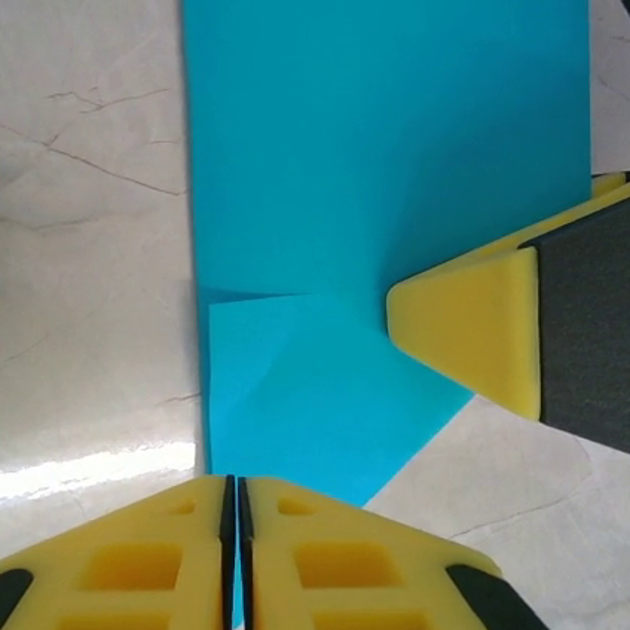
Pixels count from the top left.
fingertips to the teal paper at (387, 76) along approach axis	0.097 m
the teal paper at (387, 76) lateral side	right
